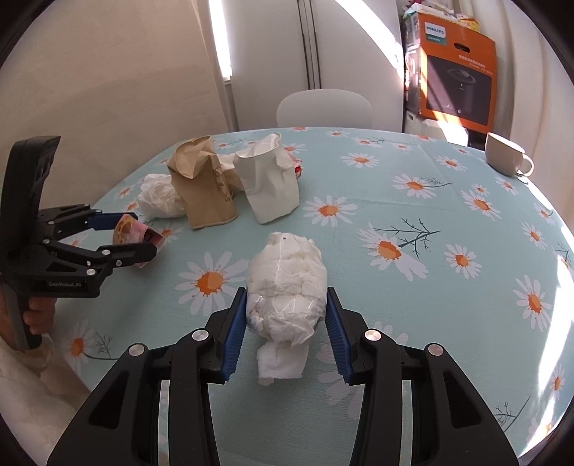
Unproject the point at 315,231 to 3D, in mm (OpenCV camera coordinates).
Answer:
(30, -8, 201)

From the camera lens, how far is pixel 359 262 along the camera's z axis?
0.167 m

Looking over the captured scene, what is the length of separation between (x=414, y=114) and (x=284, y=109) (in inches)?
25.90

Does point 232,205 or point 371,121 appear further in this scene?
point 371,121

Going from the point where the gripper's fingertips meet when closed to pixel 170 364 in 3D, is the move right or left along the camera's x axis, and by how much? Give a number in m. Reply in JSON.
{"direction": "left", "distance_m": 0.043}

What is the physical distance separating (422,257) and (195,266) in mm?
198

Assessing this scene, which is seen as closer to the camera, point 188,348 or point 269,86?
point 188,348

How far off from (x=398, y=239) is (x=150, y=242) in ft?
0.715

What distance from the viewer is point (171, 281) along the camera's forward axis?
174 millimetres

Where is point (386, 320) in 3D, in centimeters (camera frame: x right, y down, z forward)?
(6.9, 5.3, 12.7)

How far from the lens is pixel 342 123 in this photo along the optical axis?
76.1 centimetres

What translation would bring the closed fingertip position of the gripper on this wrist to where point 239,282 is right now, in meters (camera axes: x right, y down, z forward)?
(-0.034, -0.003, 0.038)

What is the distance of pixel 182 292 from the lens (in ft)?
0.542

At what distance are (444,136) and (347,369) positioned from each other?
109.6 centimetres

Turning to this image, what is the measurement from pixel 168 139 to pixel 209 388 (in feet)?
2.212

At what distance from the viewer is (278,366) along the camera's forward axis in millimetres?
94

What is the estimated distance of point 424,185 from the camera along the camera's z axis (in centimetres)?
24.3

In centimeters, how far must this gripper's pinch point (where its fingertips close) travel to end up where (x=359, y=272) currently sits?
6.7

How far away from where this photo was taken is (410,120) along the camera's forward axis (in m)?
0.891

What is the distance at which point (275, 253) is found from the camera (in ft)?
0.391

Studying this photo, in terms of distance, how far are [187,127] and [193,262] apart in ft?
2.108

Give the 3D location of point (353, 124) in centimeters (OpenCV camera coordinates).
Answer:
(28.1, -45.2, 74.8)

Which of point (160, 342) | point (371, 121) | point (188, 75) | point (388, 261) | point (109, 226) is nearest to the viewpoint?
point (160, 342)

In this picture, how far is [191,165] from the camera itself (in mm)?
196

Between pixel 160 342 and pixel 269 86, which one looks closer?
pixel 160 342

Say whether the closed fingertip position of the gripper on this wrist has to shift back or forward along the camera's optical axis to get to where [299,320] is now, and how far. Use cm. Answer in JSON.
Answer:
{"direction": "back", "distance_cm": 3.7}

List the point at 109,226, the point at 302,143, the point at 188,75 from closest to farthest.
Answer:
the point at 109,226 → the point at 302,143 → the point at 188,75
